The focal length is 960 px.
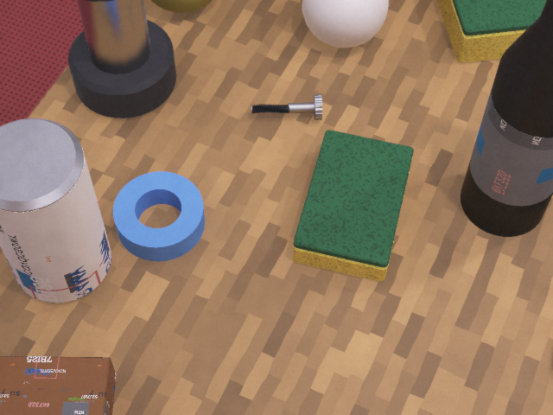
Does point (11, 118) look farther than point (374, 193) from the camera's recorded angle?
Yes

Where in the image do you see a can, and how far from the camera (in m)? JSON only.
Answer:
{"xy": [50, 213], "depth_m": 0.547}

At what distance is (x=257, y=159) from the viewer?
0.70m

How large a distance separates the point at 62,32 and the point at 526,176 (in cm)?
127.0

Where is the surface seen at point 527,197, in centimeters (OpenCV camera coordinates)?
(16.4, -0.6, 62.6)

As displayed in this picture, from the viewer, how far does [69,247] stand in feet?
1.92

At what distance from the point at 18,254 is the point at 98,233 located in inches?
2.03

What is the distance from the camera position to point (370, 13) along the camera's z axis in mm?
716

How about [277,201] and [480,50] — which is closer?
[277,201]

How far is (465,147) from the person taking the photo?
2.327ft

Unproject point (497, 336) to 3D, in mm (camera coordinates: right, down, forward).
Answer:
(144, 85, 627)

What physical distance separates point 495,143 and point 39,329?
1.042 ft

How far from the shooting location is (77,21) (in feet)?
5.68

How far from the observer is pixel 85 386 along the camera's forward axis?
0.57 meters

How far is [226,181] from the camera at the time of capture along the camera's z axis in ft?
2.27

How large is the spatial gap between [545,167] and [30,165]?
0.31 metres

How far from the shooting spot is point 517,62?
0.55 m

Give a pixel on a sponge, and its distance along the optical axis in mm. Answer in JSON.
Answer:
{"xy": [352, 206], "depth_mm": 650}
